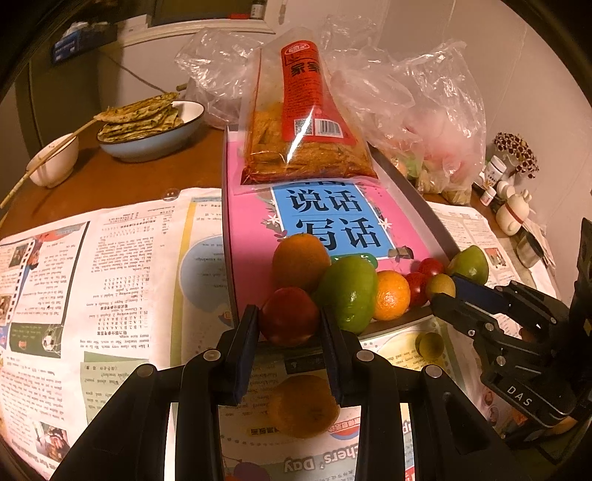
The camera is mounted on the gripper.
Comparing the spot at pixel x=243, y=301 and the green fruit near x=350, y=292, the smaller distance from the camera belongs to the green fruit near x=350, y=292.
Measured in 3D, the distance from the green fruit near x=350, y=292 to the pink book tray near x=252, y=222 is 5 inches.
The range from the camera to the red apple near x=289, y=315 is 4 inches.
How much farther the pink book tray near x=252, y=222 is than the spot at pixel x=180, y=302 from the camera: 2 inches.
